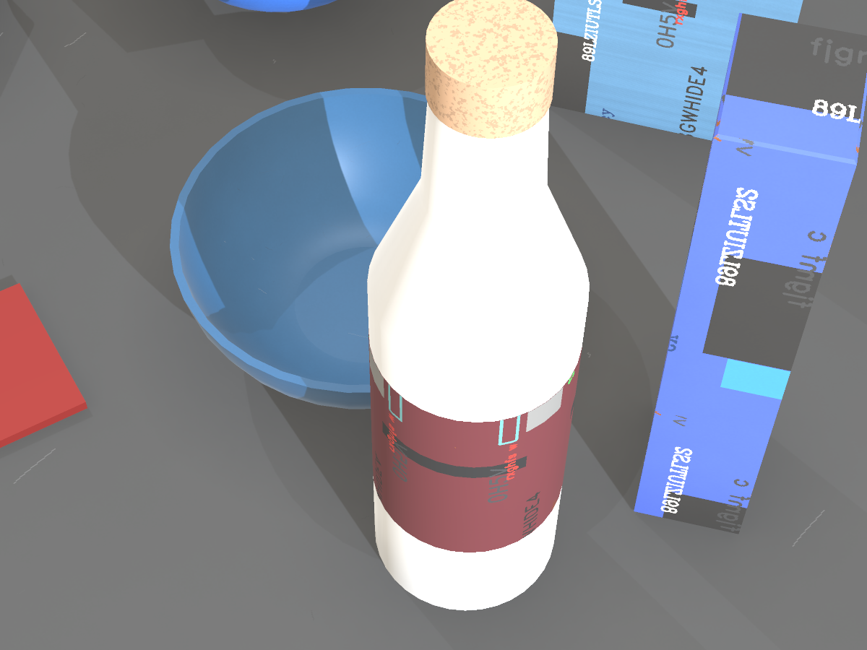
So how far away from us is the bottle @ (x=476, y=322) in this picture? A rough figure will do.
451 mm
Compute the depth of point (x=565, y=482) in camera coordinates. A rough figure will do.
602 mm
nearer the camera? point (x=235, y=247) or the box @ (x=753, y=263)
the box @ (x=753, y=263)
